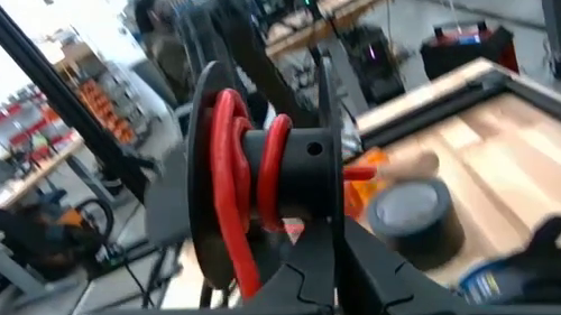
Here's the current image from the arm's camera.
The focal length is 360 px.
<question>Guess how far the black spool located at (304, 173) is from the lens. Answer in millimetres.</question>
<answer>109 mm</answer>
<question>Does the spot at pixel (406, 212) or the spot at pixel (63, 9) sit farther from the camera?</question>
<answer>the spot at pixel (63, 9)</answer>
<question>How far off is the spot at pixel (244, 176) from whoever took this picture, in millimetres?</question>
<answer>107 mm</answer>
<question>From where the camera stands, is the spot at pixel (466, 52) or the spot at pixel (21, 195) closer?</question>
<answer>the spot at pixel (466, 52)</answer>
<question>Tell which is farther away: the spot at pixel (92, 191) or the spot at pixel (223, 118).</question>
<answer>the spot at pixel (92, 191)</answer>
